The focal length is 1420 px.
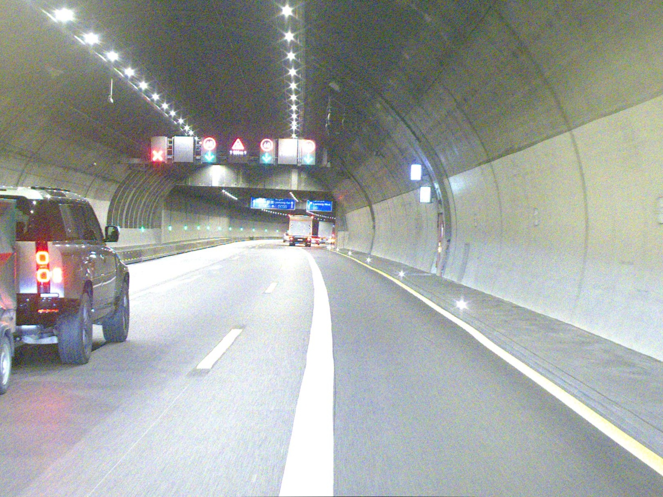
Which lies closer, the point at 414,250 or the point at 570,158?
the point at 570,158

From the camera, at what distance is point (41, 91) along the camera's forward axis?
50279 millimetres

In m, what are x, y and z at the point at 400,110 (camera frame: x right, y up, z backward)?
(2.20, 4.39, -45.26)

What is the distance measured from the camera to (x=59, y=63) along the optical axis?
47.4 m

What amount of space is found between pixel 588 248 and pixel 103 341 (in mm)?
8796

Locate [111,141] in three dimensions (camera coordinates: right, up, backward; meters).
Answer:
(-11.08, 5.34, -71.77)

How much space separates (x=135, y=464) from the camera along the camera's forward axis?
904 cm

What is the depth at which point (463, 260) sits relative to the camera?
42338mm

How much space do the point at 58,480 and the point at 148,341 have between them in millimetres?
10049

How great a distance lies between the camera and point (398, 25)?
31.4 metres

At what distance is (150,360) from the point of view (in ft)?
52.4

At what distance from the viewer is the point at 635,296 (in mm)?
18409

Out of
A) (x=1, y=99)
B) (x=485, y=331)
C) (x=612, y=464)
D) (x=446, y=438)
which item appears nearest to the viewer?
(x=612, y=464)

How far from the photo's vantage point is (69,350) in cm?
1399

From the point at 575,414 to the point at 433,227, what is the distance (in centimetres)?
4287

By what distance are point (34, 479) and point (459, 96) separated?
81.4ft

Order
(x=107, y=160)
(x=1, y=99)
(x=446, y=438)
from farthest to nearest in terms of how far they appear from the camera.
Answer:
(x=107, y=160) > (x=1, y=99) > (x=446, y=438)

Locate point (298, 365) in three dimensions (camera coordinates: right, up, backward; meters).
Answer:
(-0.37, -1.30, -15.82)

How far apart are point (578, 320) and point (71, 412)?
12.2 m

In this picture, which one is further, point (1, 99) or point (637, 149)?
point (1, 99)

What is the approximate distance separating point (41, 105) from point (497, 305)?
28.5 m

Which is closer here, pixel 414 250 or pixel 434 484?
pixel 434 484

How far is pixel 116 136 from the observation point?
234ft
